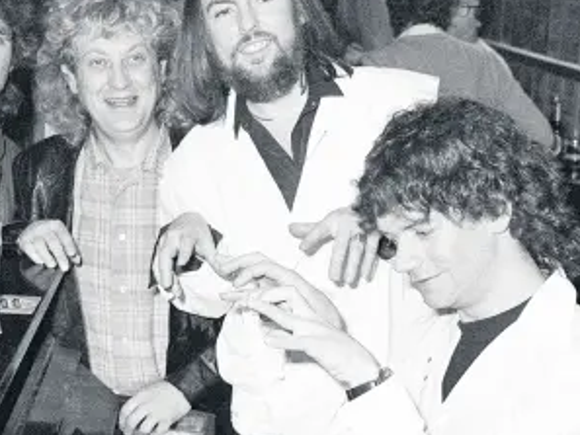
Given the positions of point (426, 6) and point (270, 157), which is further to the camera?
point (426, 6)

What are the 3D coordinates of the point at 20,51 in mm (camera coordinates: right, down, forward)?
(-784, -483, 2907)

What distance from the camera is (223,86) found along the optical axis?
106 inches

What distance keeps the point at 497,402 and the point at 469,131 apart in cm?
50

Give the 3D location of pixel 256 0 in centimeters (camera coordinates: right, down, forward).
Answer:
(-9, -55, 261)

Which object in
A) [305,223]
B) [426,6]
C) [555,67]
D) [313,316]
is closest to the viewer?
[313,316]

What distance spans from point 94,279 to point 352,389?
3.68 ft

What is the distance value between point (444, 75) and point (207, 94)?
2.20 meters

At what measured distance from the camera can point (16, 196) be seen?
2.88 meters

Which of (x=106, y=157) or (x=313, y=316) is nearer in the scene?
(x=313, y=316)

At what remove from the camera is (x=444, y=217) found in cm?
187

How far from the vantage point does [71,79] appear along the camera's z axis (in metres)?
2.73

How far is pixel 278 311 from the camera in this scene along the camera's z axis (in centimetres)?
168

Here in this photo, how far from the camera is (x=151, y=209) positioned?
2.67 metres

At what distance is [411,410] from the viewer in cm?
167

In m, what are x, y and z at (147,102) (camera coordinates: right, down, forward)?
(-0.38, -0.31, 2.68)

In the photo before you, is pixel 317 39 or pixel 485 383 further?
pixel 317 39

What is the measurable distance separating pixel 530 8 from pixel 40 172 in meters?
6.08

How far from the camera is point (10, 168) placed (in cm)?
293

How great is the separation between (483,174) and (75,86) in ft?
4.27

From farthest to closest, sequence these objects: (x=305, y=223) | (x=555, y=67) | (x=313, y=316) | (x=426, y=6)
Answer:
(x=555, y=67) > (x=426, y=6) > (x=305, y=223) > (x=313, y=316)

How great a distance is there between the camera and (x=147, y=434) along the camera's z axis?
94.3 inches

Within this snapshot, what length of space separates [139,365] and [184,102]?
0.71 metres
